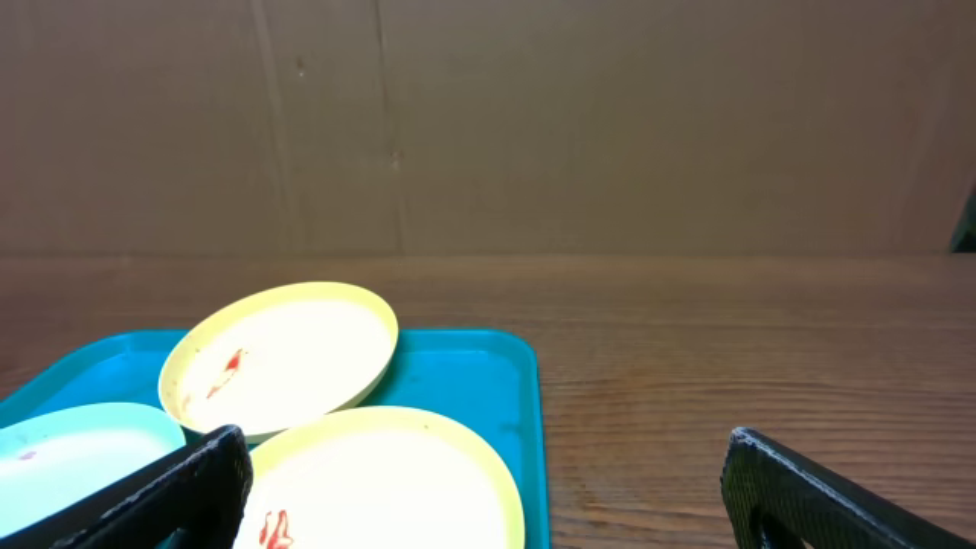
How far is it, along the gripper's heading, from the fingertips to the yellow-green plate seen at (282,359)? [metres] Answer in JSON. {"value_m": 0.28}
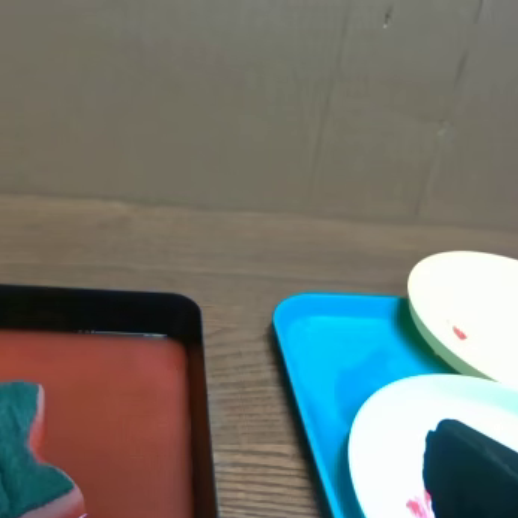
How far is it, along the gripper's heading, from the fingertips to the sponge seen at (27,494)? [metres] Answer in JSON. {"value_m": 0.09}
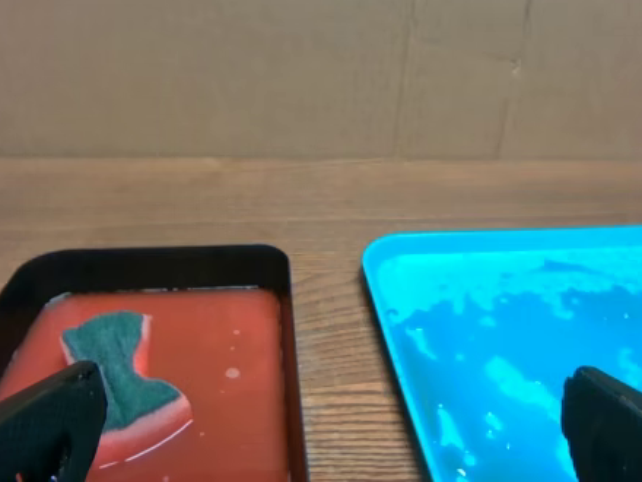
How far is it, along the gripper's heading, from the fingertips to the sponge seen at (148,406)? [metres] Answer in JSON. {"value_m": 0.11}
